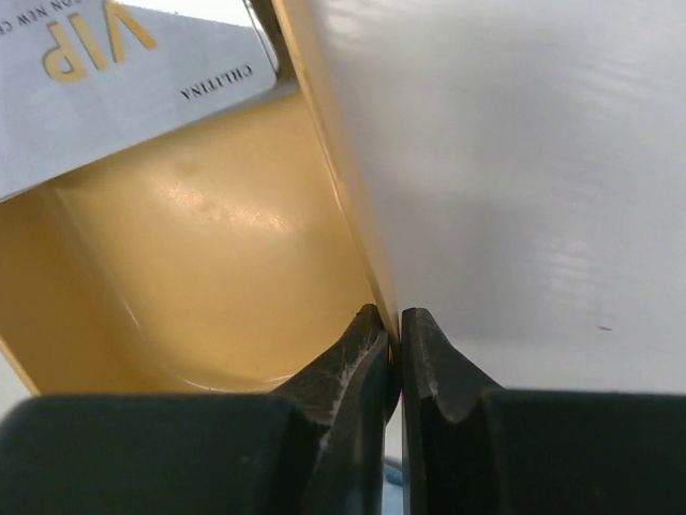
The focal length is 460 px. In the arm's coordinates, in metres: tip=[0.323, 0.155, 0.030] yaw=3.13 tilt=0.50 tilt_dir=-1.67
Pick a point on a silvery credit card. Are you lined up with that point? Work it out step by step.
Silvery credit card: at (102, 81)
Going straight down, the gripper lands at: (392, 284)
Gap right in the image ~ -0.074 m
Gap up in the image ~ 0.070 m
Image right, in the arm's axes = (cos(yaw), sin(yaw)) = (cos(3.13), sin(3.13)) = (-1.000, 0.012)
Image up, in the arm's axes = (-sin(yaw), cos(yaw)) = (-0.012, -1.000)
Move = gap right * image right + gap up * image up = -0.074 * (-1.000, 0.012) + 0.070 * (-0.012, -1.000) = (0.073, -0.071) m
Goal = tip + move = (0.323, 0.155) + (0.073, -0.071) = (0.396, 0.084) m
Distance to move = sqrt(0.073**2 + (-0.071)**2) = 0.102 m
Lined up (within 0.02 m)? 0.102 >= 0.02, so no
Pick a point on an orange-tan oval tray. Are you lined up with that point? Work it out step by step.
Orange-tan oval tray: at (220, 247)
Going straight down, the gripper lands at: (392, 284)
Gap right in the image ~ -0.058 m
Gap up in the image ~ 0.017 m
Image right, in the arm's axes = (cos(yaw), sin(yaw)) = (cos(3.13), sin(3.13)) = (-1.000, 0.012)
Image up, in the arm's axes = (-sin(yaw), cos(yaw)) = (-0.012, -1.000)
Move = gap right * image right + gap up * image up = -0.058 * (-1.000, 0.012) + 0.017 * (-0.012, -1.000) = (0.058, -0.018) m
Goal = tip + move = (0.323, 0.155) + (0.058, -0.018) = (0.381, 0.137) m
Distance to move = sqrt(0.058**2 + (-0.018)**2) = 0.061 m
Lined up (within 0.02 m)? 0.061 >= 0.02, so no
